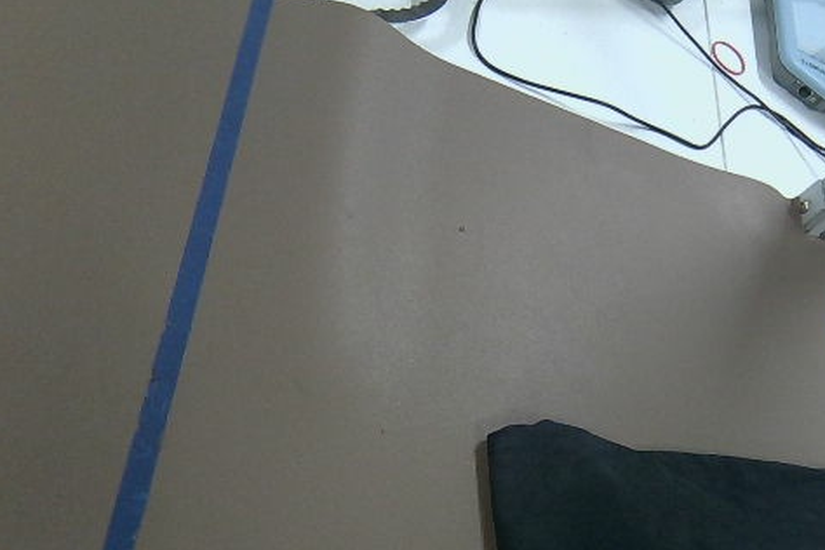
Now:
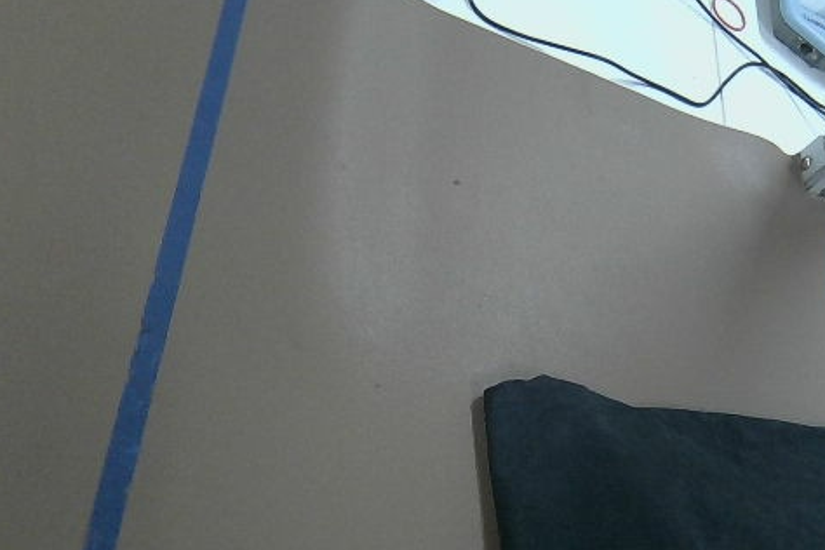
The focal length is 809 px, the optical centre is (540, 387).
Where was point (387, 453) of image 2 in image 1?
[391, 497]
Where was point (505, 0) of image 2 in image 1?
[509, 47]
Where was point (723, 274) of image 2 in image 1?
[723, 316]
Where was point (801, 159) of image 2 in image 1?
[800, 202]
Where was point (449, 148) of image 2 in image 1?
[454, 196]
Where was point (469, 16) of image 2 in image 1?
[473, 65]
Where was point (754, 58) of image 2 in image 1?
[753, 101]
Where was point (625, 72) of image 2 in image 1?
[626, 116]
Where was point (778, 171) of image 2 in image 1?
[778, 215]
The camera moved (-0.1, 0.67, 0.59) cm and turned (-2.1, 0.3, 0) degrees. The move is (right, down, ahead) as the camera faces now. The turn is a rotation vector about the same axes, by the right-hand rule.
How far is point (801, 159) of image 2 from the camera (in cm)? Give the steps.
Match in image 1: (800, 202)
Lens distortion: small
Without the rotation = (800, 202) rotated by (2.1, -0.3, 0) degrees = (798, 171)
Shift in y = 171 - 159 = 12 px
Pixels from centre = 171 - 387 = -216 px
Depth = (focal length * move down - pixels from centre * move ahead) / shift = (809 * 0.67 - (-216) * 0.59) / 12 = (542.03 - (-127.44)) / 12 = 669.47 / 12 = 55.8 cm
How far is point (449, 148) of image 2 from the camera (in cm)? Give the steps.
Match in image 1: (454, 196)
Lens distortion: small
Without the rotation = (454, 196) rotated by (2.1, -0.3, 0) degrees = (449, 164)
Shift in y = 164 - 148 = 16 px
Pixels from centre = 164 - 387 = -223 px
Depth = (focal length * move down - pixels from centre * move ahead) / shift = (809 * 0.67 - (-223) * 0.59) / 16 = (542.03 - (-131.57)) / 16 = 673.6 / 16 = 42.1 cm
